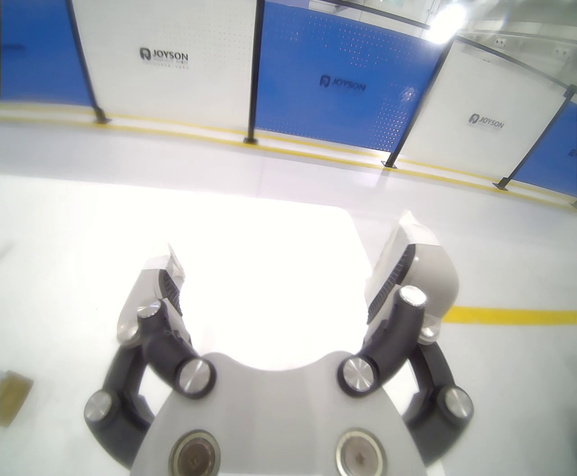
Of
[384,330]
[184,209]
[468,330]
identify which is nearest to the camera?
[384,330]

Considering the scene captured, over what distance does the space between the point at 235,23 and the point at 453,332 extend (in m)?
2.367

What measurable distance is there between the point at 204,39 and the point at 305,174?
1284 mm

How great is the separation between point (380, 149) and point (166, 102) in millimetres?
2059

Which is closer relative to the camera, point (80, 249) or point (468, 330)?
point (80, 249)

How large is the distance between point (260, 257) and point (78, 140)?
230.0cm

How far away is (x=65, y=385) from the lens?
0.641 ft

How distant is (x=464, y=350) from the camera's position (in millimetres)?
928

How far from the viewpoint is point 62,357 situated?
8.34 inches

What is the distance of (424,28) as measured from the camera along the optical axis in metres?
1.501

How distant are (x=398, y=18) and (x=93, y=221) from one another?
221.5 centimetres

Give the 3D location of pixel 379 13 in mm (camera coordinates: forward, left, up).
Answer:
(1468, -673, 1581)

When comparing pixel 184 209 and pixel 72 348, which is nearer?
pixel 72 348

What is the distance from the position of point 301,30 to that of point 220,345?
81.48 inches

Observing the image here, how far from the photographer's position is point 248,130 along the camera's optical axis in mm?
2029

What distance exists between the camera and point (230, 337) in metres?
0.259

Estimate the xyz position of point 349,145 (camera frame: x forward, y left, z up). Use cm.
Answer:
(212.8, -61.5, 83.4)

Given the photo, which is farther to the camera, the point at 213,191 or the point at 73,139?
the point at 73,139

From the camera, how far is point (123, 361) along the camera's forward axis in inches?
2.93

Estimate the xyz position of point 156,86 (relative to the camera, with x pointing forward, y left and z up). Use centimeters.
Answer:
(179.6, 113.1, 124.2)

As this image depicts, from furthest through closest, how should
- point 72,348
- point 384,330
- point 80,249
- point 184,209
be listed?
point 184,209 → point 80,249 → point 72,348 → point 384,330

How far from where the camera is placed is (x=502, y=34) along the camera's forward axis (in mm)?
1468

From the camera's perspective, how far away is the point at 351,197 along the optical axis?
67.27 inches
